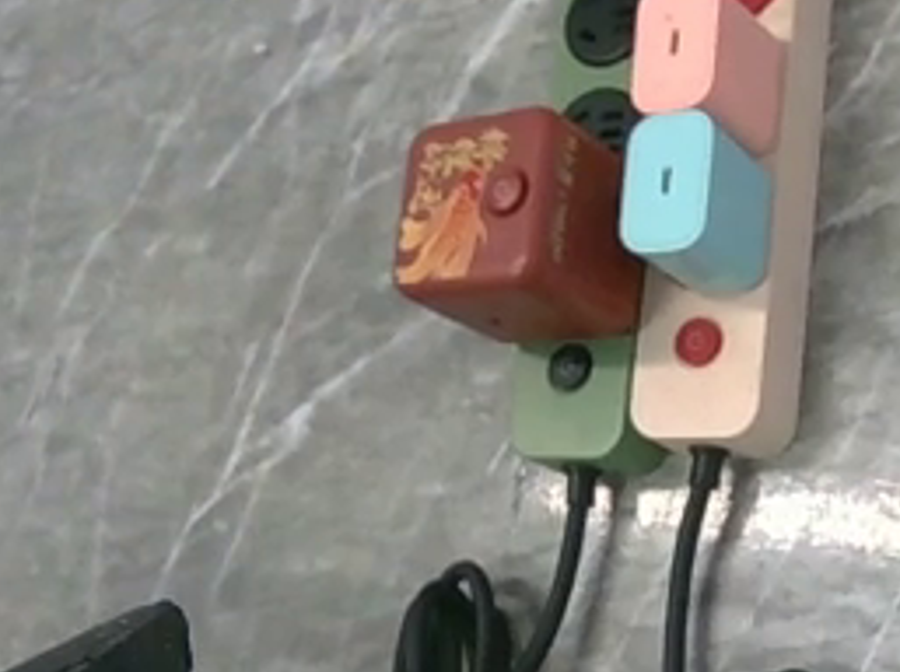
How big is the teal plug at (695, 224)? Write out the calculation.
Physical span ~ 5.0 cm
Opposite edges: (695, 113), (695, 288)
Span in pixels = 288 - 113 = 175 px
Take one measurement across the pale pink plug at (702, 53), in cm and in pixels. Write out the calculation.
Physical span ~ 5.0 cm
Opposite edges: (634, 29), (783, 83)
Span in pixels = sqrt((783 - 634)**2 + (83 - 29)**2) = 158 px
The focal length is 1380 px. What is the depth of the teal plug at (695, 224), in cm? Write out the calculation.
Distance from the camera = focal length * physical span / span in pixels = 1380 * 5.0 / 175 = 39.4 cm
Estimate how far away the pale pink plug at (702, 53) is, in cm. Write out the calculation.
Distance from the camera = focal length * physical span / span in pixels = 1380 * 5.0 / 158 = 43.7 cm
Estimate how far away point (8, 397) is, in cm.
65.5
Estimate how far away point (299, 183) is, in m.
0.581
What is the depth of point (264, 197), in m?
0.591
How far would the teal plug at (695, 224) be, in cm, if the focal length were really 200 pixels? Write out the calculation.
Distance from the camera = focal length * physical span / span in pixels = 200 * 5.0 / 175 = 5.7 cm
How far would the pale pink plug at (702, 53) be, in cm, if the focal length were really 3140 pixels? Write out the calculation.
Distance from the camera = focal length * physical span / span in pixels = 3140 * 5.0 / 158 = 99.4 cm
